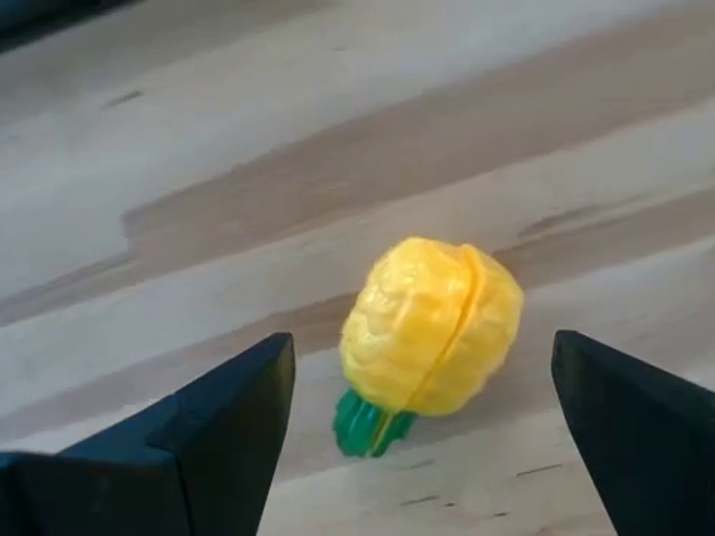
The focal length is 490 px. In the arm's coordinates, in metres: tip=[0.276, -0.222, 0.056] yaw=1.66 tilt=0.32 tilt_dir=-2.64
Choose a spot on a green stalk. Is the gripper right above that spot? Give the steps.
Green stalk: pixel (361, 425)
Where the gripper would land: (431, 335)
Error right in the picture ~ -0.022 m
Error up in the picture ~ -0.032 m
Picture right, in the arm's axes = (cos(yaw), sin(yaw)) = (cos(1.66), sin(1.66)) = (-0.089, 0.996)
Picture up, in the arm's axes = (-sin(yaw), cos(yaw)) = (-0.996, -0.089)
Move = error right * picture right + error up * picture up = -0.022 * (-0.089, 0.996) + (-0.032) * (-0.996, -0.089) = (0.034, -0.019) m
Goal = tip + move = (0.276, -0.222) + (0.034, -0.019) = (0.310, -0.241) m
Distance to move = sqrt(0.034**2 + (-0.019)**2) = 0.039 m
Lined up (within 0.02 m)? 0.039 >= 0.02, so no
